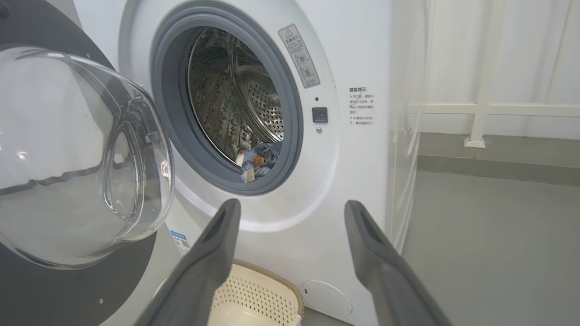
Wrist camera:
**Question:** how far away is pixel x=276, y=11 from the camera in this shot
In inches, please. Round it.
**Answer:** About 14 inches

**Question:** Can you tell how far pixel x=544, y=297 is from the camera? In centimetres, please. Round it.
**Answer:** About 55 centimetres

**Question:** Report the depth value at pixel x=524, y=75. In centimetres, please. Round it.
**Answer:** About 101 centimetres

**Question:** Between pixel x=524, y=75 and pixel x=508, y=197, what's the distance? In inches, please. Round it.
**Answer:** About 19 inches

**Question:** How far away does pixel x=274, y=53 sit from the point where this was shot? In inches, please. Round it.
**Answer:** About 15 inches

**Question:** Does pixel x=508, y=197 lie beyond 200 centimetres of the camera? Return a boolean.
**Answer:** False

